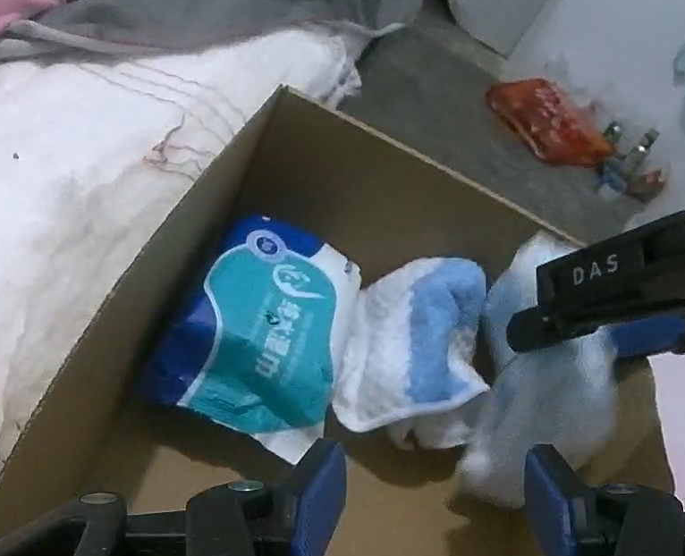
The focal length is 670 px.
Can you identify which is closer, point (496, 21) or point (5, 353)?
point (5, 353)

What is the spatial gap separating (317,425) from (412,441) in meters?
0.064

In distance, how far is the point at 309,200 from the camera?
0.357 metres

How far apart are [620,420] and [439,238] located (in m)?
0.135

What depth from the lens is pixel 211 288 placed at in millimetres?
282

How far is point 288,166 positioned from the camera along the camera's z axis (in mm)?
349

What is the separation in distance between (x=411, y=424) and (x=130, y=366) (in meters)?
0.135

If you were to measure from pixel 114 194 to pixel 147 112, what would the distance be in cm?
8.4

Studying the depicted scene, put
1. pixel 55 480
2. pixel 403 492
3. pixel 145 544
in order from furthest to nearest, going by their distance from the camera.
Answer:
pixel 403 492 → pixel 55 480 → pixel 145 544

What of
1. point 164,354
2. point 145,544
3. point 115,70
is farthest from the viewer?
point 115,70

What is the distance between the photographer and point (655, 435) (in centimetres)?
25.6

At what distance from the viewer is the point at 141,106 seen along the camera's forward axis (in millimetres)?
351

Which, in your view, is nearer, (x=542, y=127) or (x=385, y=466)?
(x=385, y=466)

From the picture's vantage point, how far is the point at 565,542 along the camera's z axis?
9.4 centimetres

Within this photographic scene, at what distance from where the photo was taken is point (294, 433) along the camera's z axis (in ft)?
0.906

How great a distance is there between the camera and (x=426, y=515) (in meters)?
0.308

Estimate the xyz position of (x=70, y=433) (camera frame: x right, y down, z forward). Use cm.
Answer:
(-8.3, 4.5, 18.6)

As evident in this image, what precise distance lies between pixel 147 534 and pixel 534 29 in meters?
2.736

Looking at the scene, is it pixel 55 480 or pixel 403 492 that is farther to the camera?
pixel 403 492

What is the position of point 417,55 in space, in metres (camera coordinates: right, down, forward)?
(0.246, -0.779, 2.252)

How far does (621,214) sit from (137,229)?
1977 mm

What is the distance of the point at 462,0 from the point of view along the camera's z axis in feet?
9.035

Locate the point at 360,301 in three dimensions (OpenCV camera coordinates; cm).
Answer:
(1.0, 1.3, 35.9)
